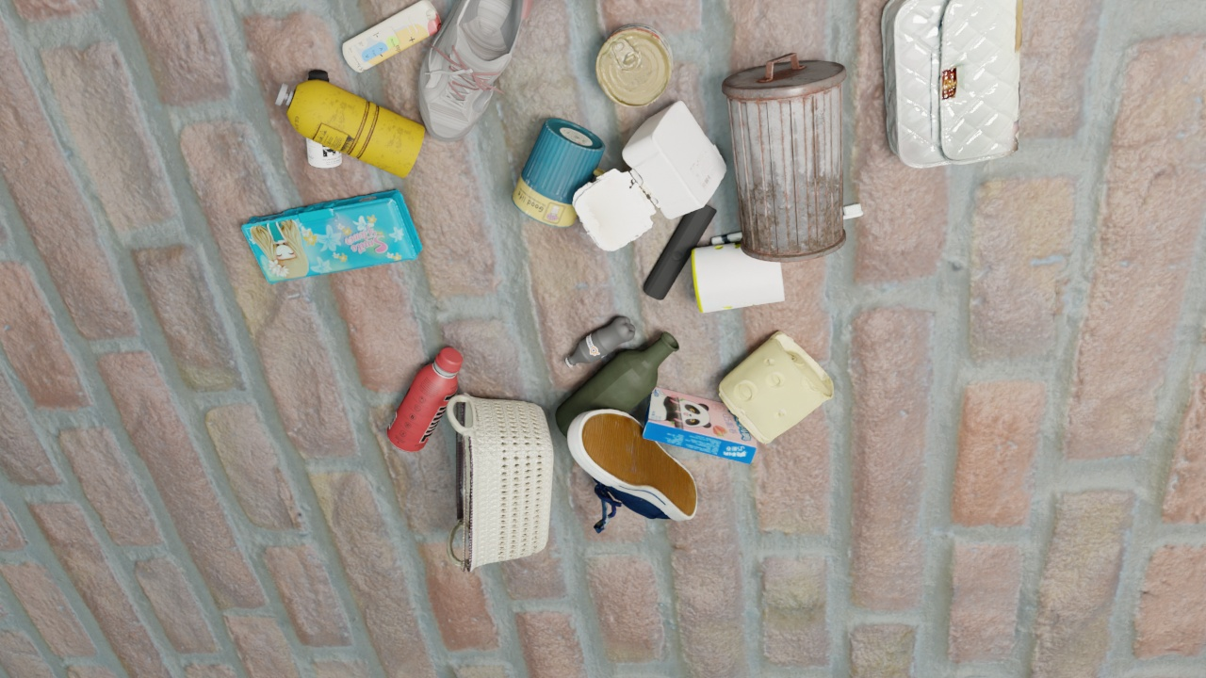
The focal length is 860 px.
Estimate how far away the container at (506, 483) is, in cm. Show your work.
Endpoints: (468, 394), (469, 571)
Real span ≈ 25.3 cm
Span in pixels = √((469 − 468)² + (571 − 394)²) = 177 px
Depth = focal length × real span ÷ span in pixels = 860 × 25.3 ÷ 177 = 122.9 cm
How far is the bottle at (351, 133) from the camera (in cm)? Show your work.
Endpoints: (279, 91), (418, 156)
Real span ≈ 18.1 cm
Span in pixels = √((418 − 279)² + (156 − 91)²) = 153 px
Depth = focal length × real span ÷ span in pixels = 860 × 18.1 ÷ 153 = 101.7 cm
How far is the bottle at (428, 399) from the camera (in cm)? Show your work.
Endpoints: (455, 349), (398, 448)
Real span ≈ 16.6 cm
Span in pixels = √((455 − 398)² + (448 − 349)²) = 114 px
Depth = focal length × real span ÷ span in pixels = 860 × 16.6 ÷ 114 = 125.2 cm
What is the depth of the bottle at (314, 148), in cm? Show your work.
Endpoints: (316, 69), (325, 169)
Real span ≈ 12.4 cm
Span in pixels = √((325 − 316)² + (169 − 69)²) = 100 px
Depth = focal length × real span ÷ span in pixels = 860 × 12.4 ÷ 100 = 106.6 cm
